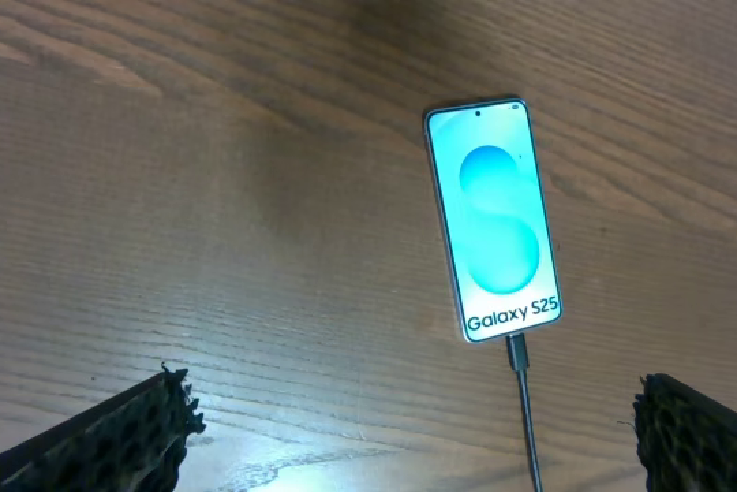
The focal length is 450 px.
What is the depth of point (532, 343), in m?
0.295
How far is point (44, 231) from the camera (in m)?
0.224
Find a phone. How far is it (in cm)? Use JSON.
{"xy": [479, 134], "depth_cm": 27.4}
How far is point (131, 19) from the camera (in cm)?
23.2
